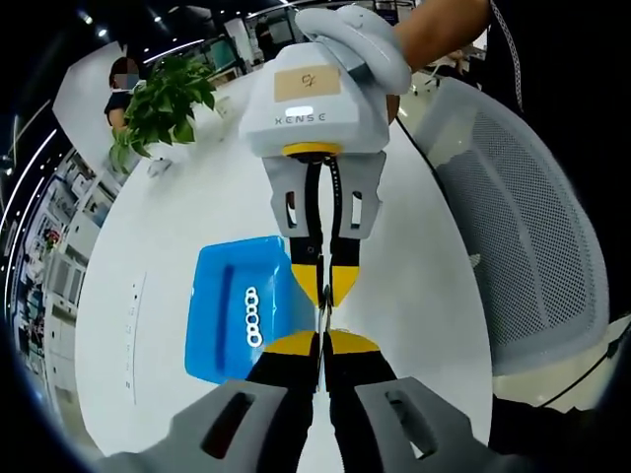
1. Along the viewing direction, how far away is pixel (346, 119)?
I'd estimate 2.6 in.
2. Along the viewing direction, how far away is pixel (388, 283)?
I'd estimate 9.1 in.
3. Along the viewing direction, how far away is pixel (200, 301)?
I'd estimate 8.7 in.
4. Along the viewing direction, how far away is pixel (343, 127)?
I'd estimate 2.7 in.
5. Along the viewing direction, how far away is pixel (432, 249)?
I'd estimate 9.4 in.
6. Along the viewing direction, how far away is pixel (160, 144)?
I'd estimate 18.0 in.
